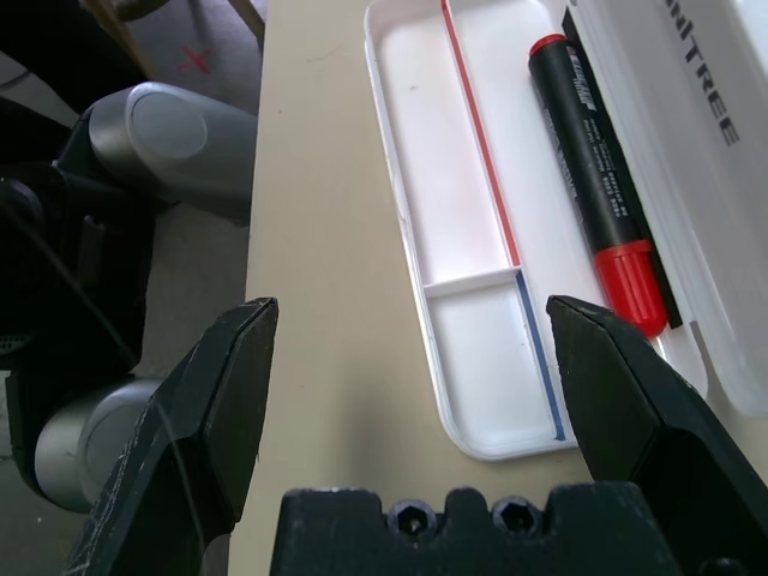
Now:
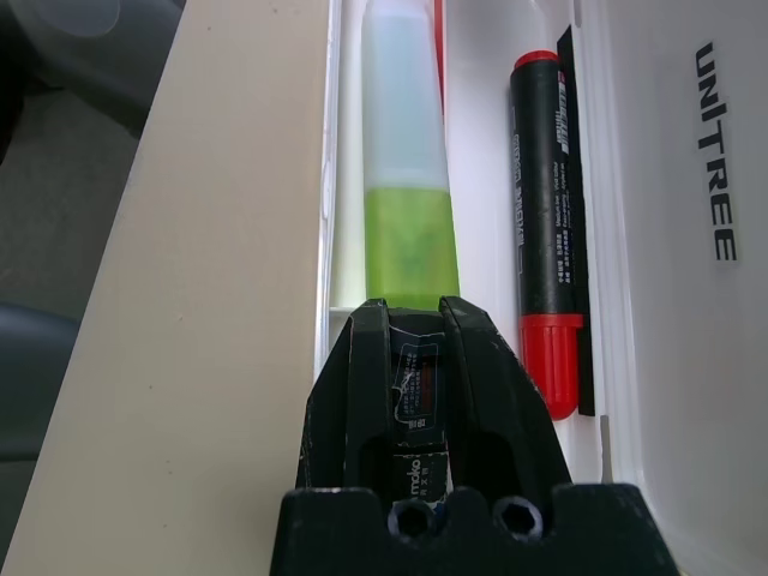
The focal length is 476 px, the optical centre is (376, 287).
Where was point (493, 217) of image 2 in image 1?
[545, 183]
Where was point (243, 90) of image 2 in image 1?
[316, 145]
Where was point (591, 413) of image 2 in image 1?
[680, 323]
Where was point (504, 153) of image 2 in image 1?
[540, 128]
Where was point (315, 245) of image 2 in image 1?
[400, 245]
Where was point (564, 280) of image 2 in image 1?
[621, 213]
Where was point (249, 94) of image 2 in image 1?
[321, 147]
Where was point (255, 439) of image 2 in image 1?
[389, 410]
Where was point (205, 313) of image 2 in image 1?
[328, 319]
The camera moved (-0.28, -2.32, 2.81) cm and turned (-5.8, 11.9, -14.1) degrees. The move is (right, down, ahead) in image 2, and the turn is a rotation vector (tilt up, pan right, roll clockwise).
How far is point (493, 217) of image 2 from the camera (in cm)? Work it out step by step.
Match in image 1: (545, 183)
Lens distortion: small
Corrected for the turn = (545, 183) rotated by (5.8, -11.9, 14.1) degrees = (468, 170)
Shift in y = 170 − 217 = -47 px
Pixels from centre = 170 − 287 = -117 px
Depth = (focal length × move down − pixels from centre × move ahead) ÷ shift = (476 × (-2.32) − (-117) × 2.81) ÷ (-47) = (-1104.32 − (-328.77)) ÷ (-47) = -775.55 ÷ (-47) = 16.5 cm
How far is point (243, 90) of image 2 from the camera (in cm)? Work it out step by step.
Match in image 1: (316, 145)
Lens distortion: small
Corrected for the turn = (316, 145) rotated by (5.8, -11.9, 14.1) degrees = (255, 60)
Shift in y = 60 − 90 = -30 px
Pixels from centre = 60 − 287 = -227 px
Depth = (focal length × move down − pixels from centre × move ahead) ÷ shift = (476 × (-2.32) − (-227) × 2.81) ÷ (-30) = (-1104.32 − (-637.87)) ÷ (-30) = -466.45 ÷ (-30) = 15.5 cm
